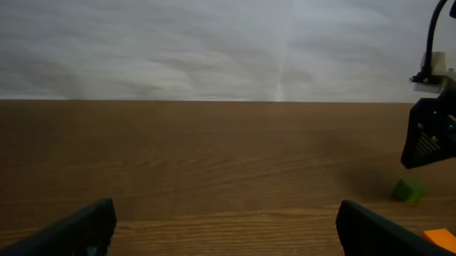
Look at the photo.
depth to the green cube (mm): 346
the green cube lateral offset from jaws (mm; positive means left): -278
